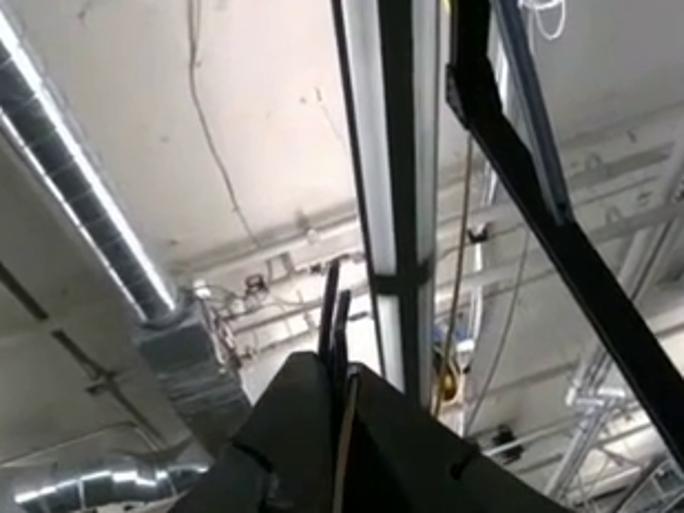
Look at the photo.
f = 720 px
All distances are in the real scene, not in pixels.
The spot at pixel [519, 507] lies at a distance from the spot at pixel [268, 319] of about 332.4cm.
Along the camera's viewing axis, the spot at pixel [251, 447] is 7.4cm out.
In this image, the depth of the spot at pixel [268, 319] is roughly 335.6cm.
